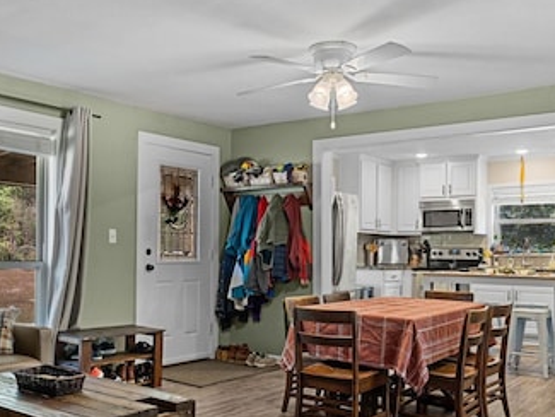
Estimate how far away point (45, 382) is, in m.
2.70
